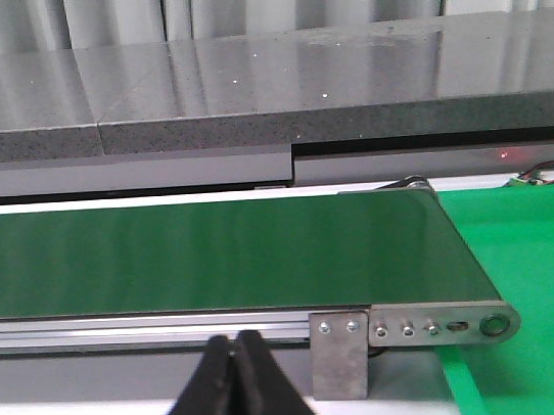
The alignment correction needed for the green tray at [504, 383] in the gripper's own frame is 6.8 inches to the right and 5.2 inches down.
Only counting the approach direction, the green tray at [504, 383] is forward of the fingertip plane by 6.6 inches.
